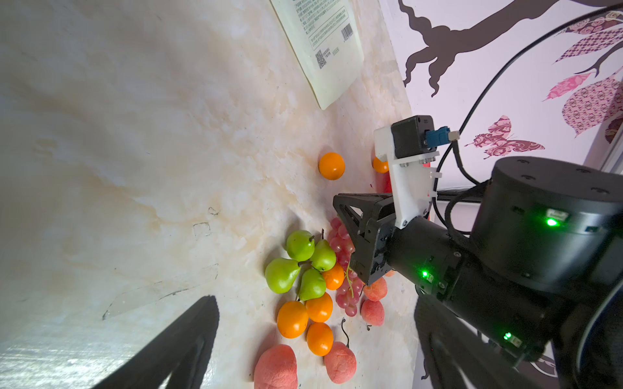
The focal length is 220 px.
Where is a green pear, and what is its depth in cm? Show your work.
Location: (282, 272)
Edge pixels: (267, 266), (294, 281)
Size in the image = √((294 − 267)² + (281 − 266)²) = 31 px
Real size ≈ 2.9 cm
Distance = focal length × real size ÷ size in the image = 220 × 2.9 ÷ 31 = 20.6 cm
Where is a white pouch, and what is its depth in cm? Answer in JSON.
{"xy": [319, 23], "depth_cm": 25.6}
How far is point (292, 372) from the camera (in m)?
0.200
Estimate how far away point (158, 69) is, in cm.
14.6
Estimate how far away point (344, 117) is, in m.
0.328
